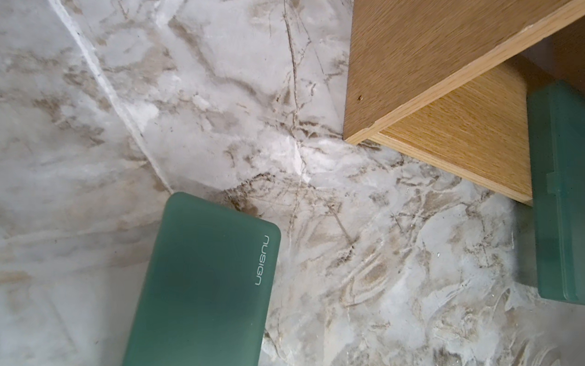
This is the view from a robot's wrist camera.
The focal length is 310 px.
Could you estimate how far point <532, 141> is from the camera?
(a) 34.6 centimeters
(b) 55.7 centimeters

(a)

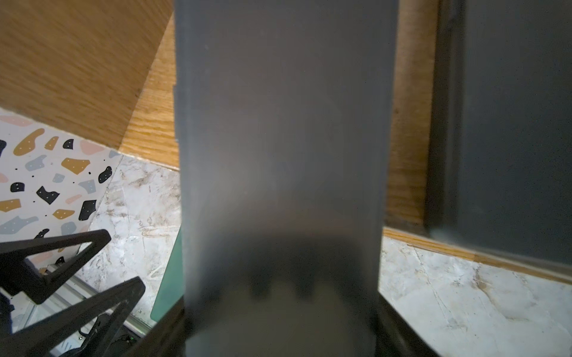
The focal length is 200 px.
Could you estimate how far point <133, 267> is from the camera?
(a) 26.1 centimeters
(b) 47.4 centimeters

(b)

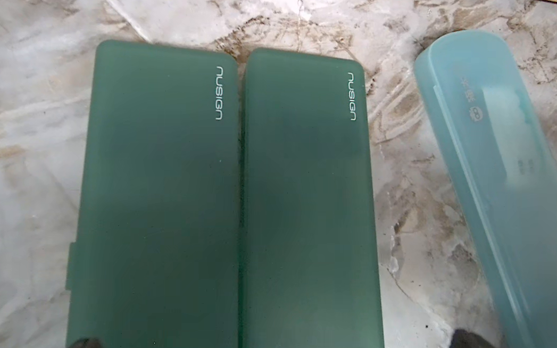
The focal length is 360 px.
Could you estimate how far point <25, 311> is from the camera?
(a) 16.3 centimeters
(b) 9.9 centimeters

(a)

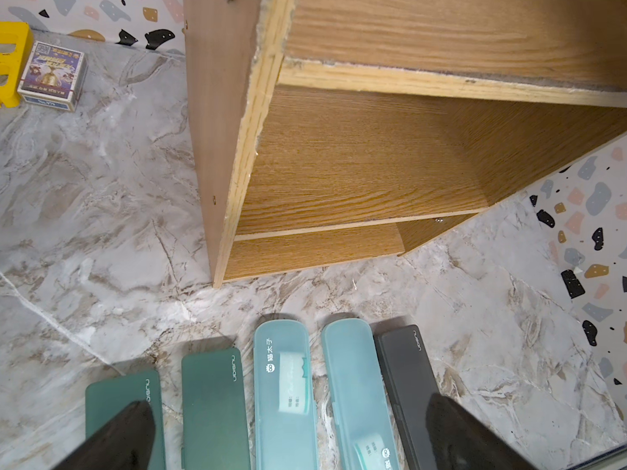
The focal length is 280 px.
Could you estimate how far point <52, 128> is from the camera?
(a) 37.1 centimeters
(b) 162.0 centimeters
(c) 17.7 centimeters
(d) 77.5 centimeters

(a)

